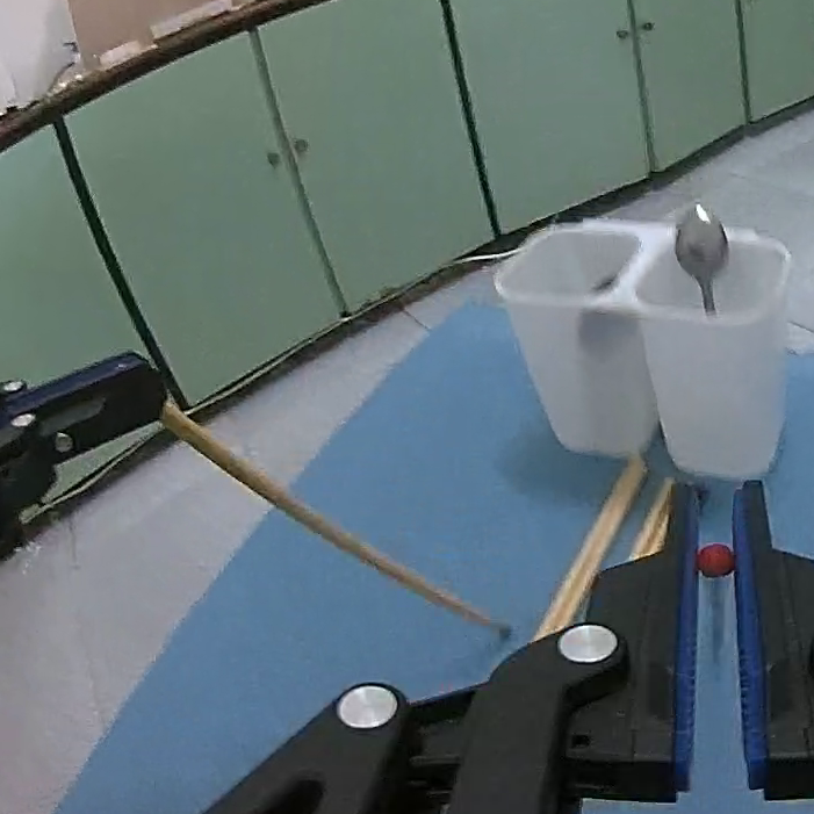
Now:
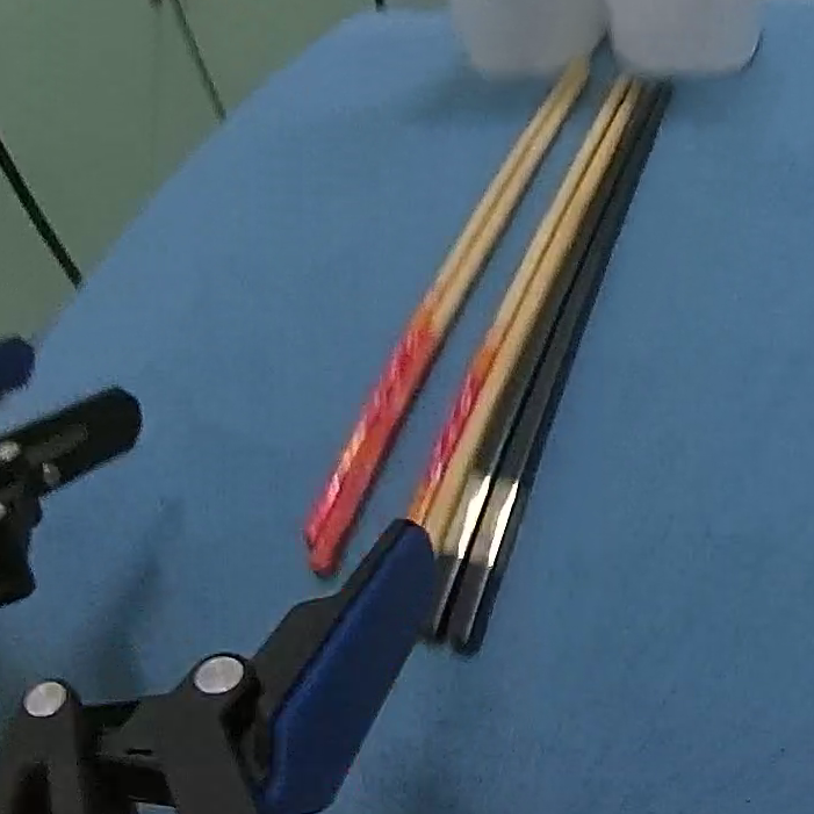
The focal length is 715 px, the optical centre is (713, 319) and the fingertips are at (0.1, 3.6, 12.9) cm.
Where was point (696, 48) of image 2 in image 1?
[727, 464]
